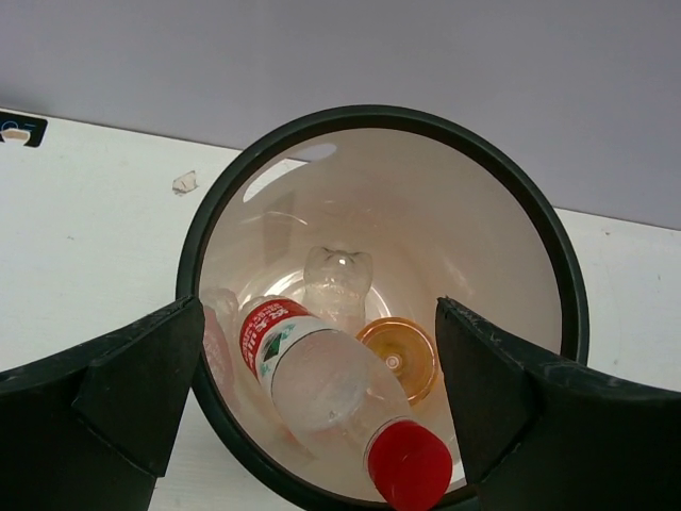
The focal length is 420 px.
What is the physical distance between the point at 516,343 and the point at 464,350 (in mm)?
19

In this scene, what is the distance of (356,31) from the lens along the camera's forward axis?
300 mm

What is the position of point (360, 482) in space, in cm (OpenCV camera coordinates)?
(1.2, 9.4, 17.5)

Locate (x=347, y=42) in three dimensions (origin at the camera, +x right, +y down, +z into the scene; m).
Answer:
(0.011, -0.163, 0.311)

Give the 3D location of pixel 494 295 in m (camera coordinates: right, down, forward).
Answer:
(0.093, 0.021, 0.239)

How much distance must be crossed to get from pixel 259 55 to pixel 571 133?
0.934 feet

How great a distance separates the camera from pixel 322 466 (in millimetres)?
181

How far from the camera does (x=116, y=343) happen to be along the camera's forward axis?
0.319 feet

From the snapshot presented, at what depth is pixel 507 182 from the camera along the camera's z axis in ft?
0.727

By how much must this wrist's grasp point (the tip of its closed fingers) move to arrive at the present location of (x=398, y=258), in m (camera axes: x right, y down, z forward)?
(0.051, -0.018, 0.140)

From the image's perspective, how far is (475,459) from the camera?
0.107 meters

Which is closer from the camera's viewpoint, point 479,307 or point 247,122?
point 479,307

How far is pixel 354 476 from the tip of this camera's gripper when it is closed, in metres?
0.080

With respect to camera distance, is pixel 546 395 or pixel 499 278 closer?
pixel 546 395

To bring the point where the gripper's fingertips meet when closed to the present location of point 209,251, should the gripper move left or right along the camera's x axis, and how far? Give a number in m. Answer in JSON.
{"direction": "left", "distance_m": 0.052}

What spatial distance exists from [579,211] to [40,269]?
60.2cm

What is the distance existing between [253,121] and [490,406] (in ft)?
1.252

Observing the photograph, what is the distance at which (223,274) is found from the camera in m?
0.220

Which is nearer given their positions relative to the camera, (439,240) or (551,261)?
(551,261)

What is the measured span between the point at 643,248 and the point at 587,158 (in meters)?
0.193

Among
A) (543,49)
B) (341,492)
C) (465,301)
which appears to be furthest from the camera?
(543,49)

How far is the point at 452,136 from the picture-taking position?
22.0 centimetres

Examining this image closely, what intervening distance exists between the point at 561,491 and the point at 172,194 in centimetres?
43.8

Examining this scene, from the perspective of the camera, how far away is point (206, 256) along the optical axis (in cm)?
19.5

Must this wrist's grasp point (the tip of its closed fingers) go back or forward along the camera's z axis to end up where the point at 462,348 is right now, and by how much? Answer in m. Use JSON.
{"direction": "back", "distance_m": 0.032}

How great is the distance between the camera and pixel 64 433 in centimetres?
7.4

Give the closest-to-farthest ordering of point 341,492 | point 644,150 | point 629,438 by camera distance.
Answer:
1. point 629,438
2. point 341,492
3. point 644,150
